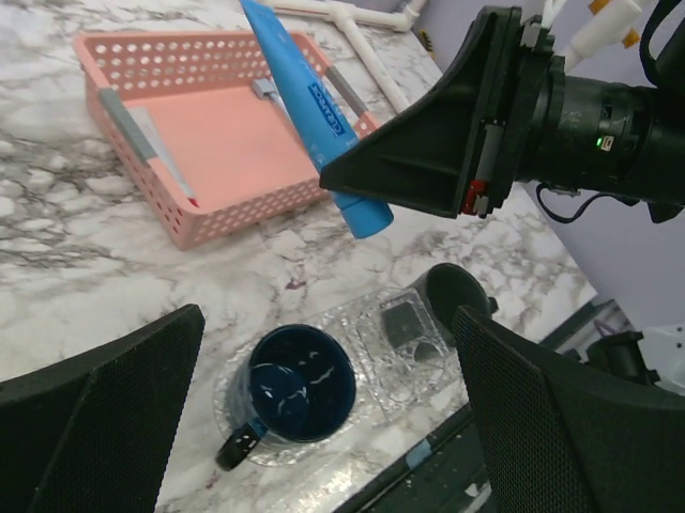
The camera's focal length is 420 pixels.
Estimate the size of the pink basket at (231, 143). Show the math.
Physical size ≈ 21.5 cm
Edges: (152, 32), (243, 227)
Apparent size = √((243 − 152)² + (227 − 32)²) = 215 px
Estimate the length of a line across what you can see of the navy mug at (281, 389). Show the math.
Physical size ≈ 10.5 cm
Edges: (226, 407), (351, 367)
Apparent size = √((351 − 226)² + (407 − 367)²) = 131 px
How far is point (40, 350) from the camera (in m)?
0.319
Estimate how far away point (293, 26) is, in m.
0.705
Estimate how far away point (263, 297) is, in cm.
43.5
